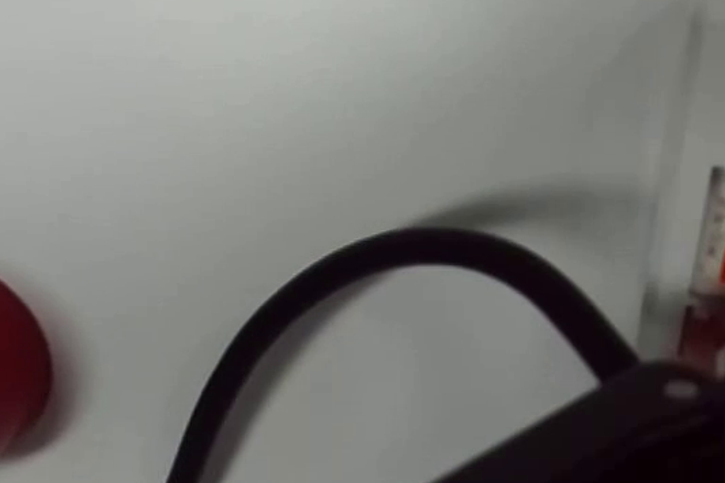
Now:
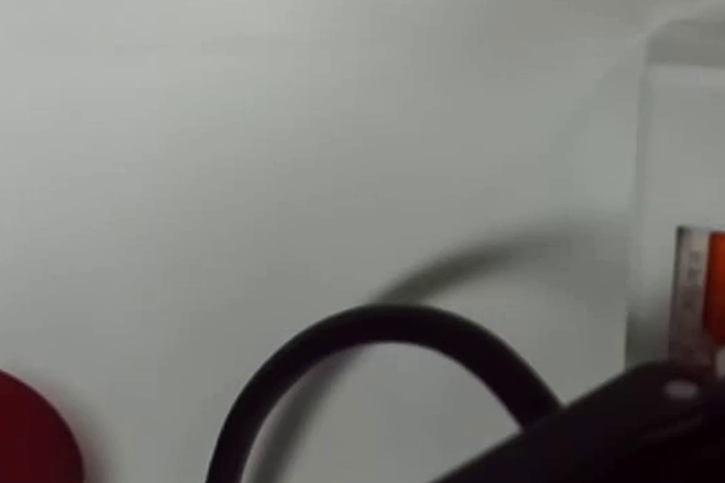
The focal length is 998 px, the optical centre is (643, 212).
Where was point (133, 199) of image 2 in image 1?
[143, 102]
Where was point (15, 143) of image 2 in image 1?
[26, 32]
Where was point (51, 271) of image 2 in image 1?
[46, 168]
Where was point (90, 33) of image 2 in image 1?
out of view
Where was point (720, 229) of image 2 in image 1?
out of view
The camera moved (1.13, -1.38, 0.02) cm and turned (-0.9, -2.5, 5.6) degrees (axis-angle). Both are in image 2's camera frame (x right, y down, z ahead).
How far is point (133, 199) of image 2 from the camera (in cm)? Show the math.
Same point in image 1: (143, 102)
Lens distortion: small
Corrected for the turn = (143, 102) rotated by (0.9, 2.5, -5.6) degrees = (187, 135)
Parallax in y = 135 - 199 = -64 px
Pixels from centre = 135 - 212 = -77 px
Depth = (focal length · move down - pixels from centre · move ahead) / parallax = (998 · (-1.38) - (-77) · 0.02) / (-64) = (-1377.24 - (-1.54)) / (-64) = -1375.7 / (-64) = 21.5 cm
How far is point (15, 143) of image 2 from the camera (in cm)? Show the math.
Same point in image 1: (26, 32)
Lens distortion: small
Corrected for the turn = (26, 32) rotated by (0.9, 2.5, -5.6) degrees = (68, 78)
Parallax in y = 78 - 143 = -65 px
Pixels from centre = 78 - 212 = -134 px
Depth = (focal length · move down - pixels from centre · move ahead) / parallax = (998 · (-1.38) - (-134) · 0.02) / (-65) = (-1377.24 - (-2.68)) / (-65) = -1374.56 / (-65) = 21.1 cm
